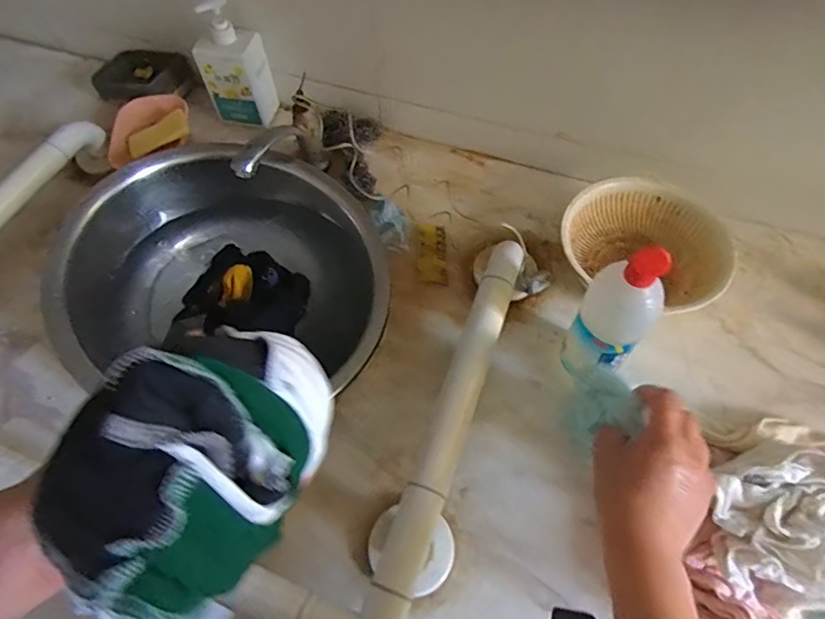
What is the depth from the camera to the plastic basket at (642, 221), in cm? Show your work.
Edge pixels: (562, 245), (735, 246)
Real size across the view ≈ 19.7 cm
Apparent size = √((735 − 562)² + (246 − 245)²) = 173 px
Focal length ≈ 530 px
Distance = focal length × real size ÷ apparent size = 530 × 19.7 ÷ 173 = 60.4 cm
